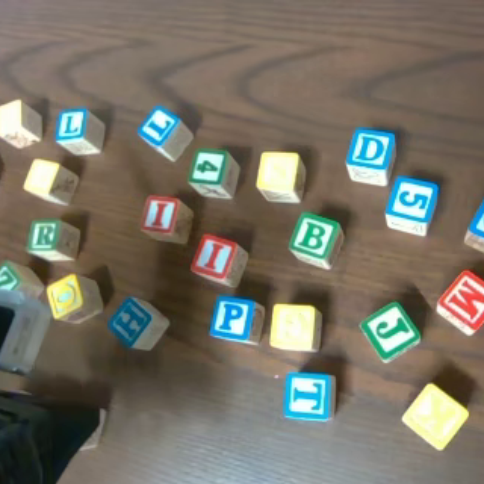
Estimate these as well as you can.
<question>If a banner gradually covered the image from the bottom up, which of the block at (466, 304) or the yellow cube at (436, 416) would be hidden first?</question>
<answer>the yellow cube</answer>
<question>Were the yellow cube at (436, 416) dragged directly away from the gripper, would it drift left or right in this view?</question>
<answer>right</answer>
